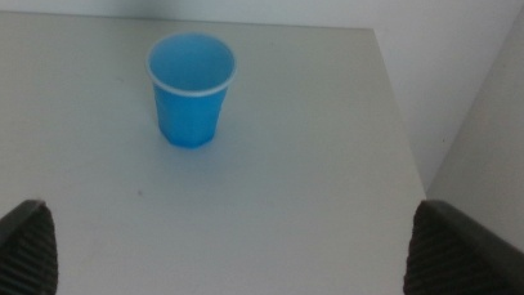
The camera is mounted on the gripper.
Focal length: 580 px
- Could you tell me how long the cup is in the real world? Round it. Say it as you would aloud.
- Ten centimetres
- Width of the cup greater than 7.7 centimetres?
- No
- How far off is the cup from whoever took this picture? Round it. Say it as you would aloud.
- Forty-eight centimetres
